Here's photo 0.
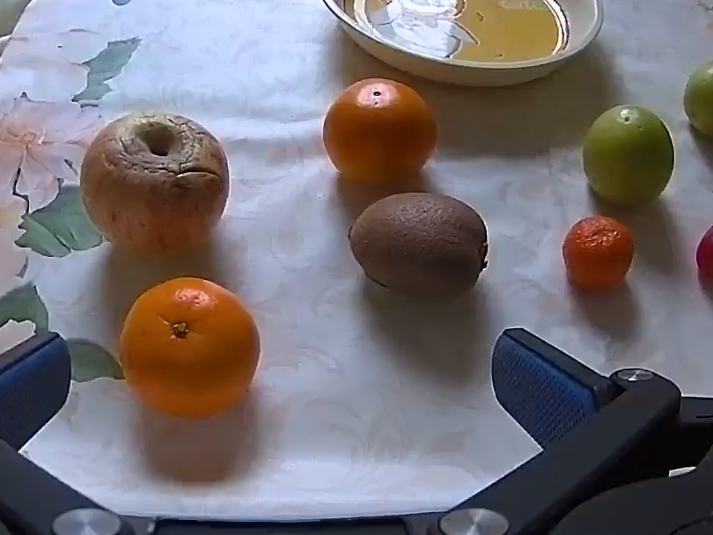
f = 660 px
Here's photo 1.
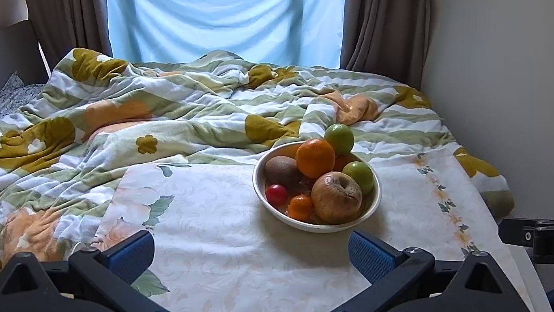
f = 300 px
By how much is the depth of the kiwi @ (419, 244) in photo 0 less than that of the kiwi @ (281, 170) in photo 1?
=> 17.5 centimetres.
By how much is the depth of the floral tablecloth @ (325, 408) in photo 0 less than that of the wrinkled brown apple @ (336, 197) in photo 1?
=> 10.7 centimetres.
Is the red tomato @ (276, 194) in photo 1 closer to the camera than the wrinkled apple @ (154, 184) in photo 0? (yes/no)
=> No.
